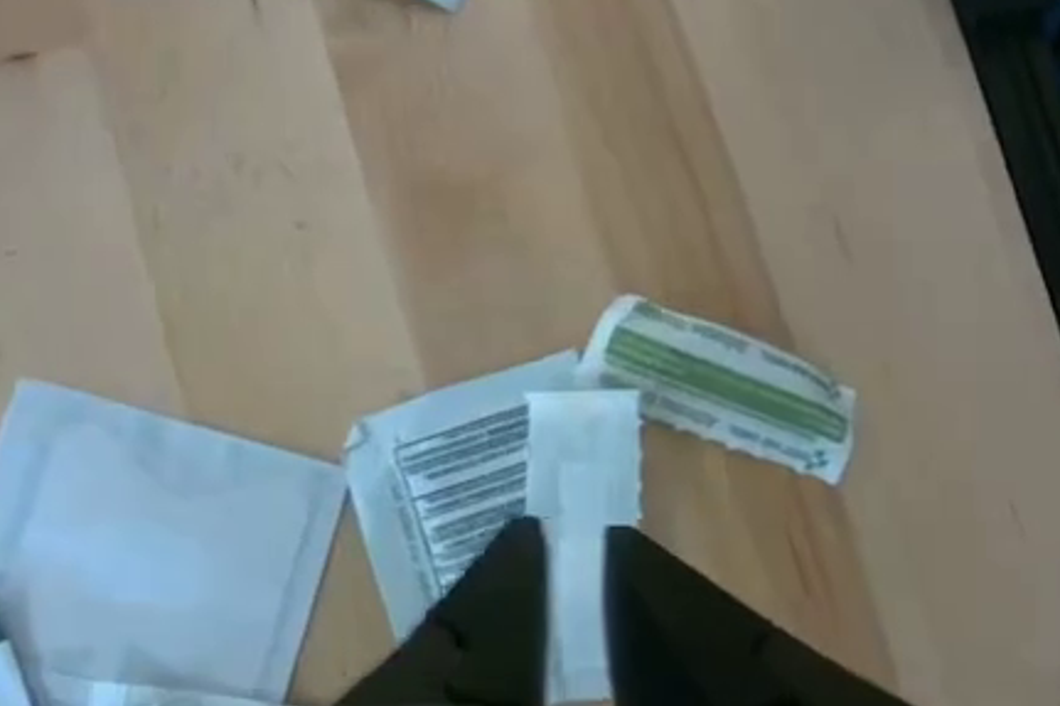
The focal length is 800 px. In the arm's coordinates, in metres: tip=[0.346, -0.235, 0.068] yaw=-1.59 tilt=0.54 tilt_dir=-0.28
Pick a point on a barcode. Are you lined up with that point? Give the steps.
Barcode: at (493, 498)
Where the gripper would land: (523, 557)
Offset right in the picture ≈ -0.006 m
Offset up in the picture ≈ 0.012 m
Picture right, in the arm's axes = (cos(yaw), sin(yaw)) = (cos(-1.59), sin(-1.59)) = (-0.019, -1.000)
Picture up, in the arm's axes = (-sin(yaw), cos(yaw)) = (1.000, -0.019)
Move = offset right × picture right + offset up × picture up = -0.006 × (-0.019, -1.000) + 0.012 × (1.000, -0.019) = (0.012, 0.006) m
Target = tip + move = (0.346, -0.235) + (0.012, 0.006) = (0.358, -0.229) m
Length of the move = √(0.012² + 0.006²) = 0.013 m
Lined up (within 0.02 m)? 0.013 < 0.02, so yes
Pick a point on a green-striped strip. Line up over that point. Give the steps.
Green-striped strip: at (721, 389)
Where the gripper would land: (523, 557)
Offset right in the picture ≈ 0.041 m
Offset up in the picture ≈ 0.035 m
Picture right, in the arm's axes = (cos(yaw), sin(yaw)) = (cos(-1.59), sin(-1.59)) = (-0.019, -1.000)
Picture up, in the arm's axes = (-sin(yaw), cos(yaw)) = (1.000, -0.019)
Move = offset right × picture right + offset up × picture up = 0.041 × (-0.019, -1.000) + 0.035 × (1.000, -0.019) = (0.034, -0.042) m
Target = tip + move = (0.346, -0.235) + (0.034, -0.042) = (0.380, -0.277) m
Length of the move = √(0.034² + (-0.042)²) = 0.054 m
Lined up to begin with (within 0.02 m)? 0.054 ≥ 0.02, so no
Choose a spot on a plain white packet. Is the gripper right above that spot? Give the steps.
Plain white packet: at (148, 547)
Where the gripper would land: (523, 557)
Offset right in the picture ≈ -0.072 m
Offset up in the picture ≈ 0.003 m
Picture right, in the arm's axes = (cos(yaw), sin(yaw)) = (cos(-1.59), sin(-1.59)) = (-0.019, -1.000)
Picture up, in the arm's axes = (-sin(yaw), cos(yaw)) = (1.000, -0.019)
Move = offset right × picture right + offset up × picture up = -0.072 × (-0.019, -1.000) + 0.003 × (1.000, -0.019) = (0.004, 0.072) m
Target = tip + move = (0.346, -0.235) + (0.004, 0.072) = (0.350, -0.163) m
Length of the move = √(0.004² + 0.072²) = 0.072 m
Lined up (within 0.02 m)? 0.072 ≥ 0.02, so no
